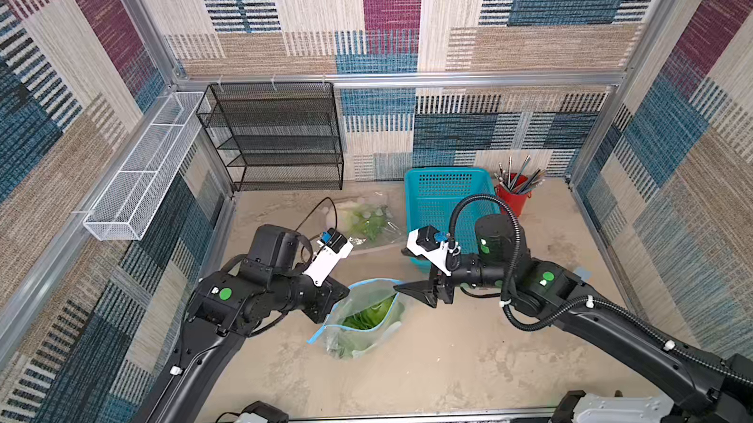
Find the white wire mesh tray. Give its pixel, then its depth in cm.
(128, 208), 71.7 cm
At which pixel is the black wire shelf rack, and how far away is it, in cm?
(262, 133), 110.9 cm
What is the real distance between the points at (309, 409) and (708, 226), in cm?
93.2
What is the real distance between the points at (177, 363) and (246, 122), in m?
0.828
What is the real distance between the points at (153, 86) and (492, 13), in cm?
83.8
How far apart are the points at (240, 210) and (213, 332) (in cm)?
83.0
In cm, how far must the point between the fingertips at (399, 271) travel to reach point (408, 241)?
10.9
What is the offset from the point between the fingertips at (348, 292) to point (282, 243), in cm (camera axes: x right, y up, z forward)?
-7.6, 10.6, -16.6
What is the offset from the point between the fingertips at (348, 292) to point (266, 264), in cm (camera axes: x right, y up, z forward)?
-9.2, 7.8, -18.4
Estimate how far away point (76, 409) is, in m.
0.650
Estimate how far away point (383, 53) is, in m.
0.922
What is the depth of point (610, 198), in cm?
107.8
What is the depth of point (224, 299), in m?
0.443
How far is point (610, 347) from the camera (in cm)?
47.1
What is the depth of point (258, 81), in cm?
92.7
